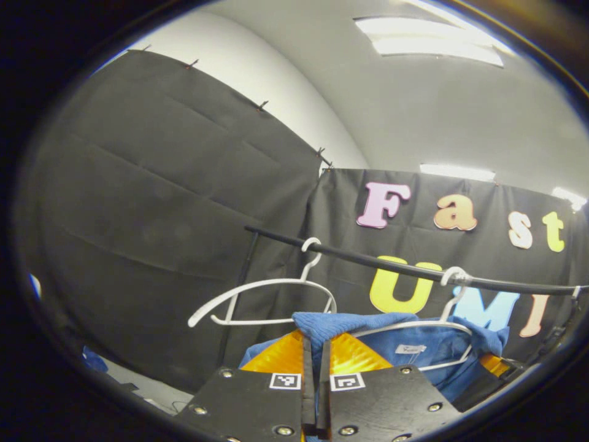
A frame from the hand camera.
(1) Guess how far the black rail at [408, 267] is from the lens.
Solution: Close to 10.2 in.
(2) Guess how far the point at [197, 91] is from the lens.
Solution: Close to 28.8 in.
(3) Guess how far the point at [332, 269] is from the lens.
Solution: Close to 39.4 in.
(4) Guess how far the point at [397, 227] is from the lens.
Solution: Close to 37.5 in.
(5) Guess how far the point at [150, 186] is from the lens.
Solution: Close to 25.2 in.
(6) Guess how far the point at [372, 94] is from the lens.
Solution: Close to 63.6 in.
